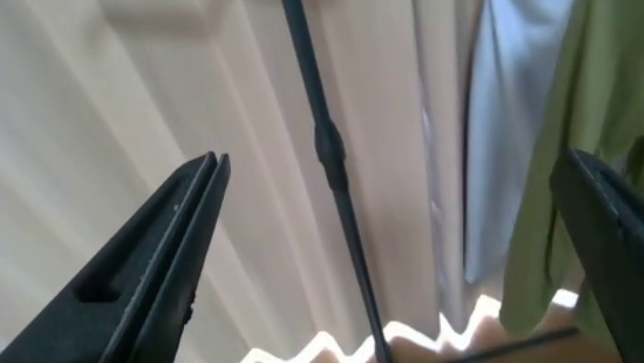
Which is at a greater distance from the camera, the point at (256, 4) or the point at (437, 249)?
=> The point at (437, 249)
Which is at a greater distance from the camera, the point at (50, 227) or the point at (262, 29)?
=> The point at (50, 227)
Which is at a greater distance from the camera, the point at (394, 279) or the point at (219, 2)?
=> The point at (394, 279)
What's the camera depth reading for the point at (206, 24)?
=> 0.664 m
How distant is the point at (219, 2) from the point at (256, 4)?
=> 0.056 m
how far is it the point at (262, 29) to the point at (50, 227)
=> 0.528 m
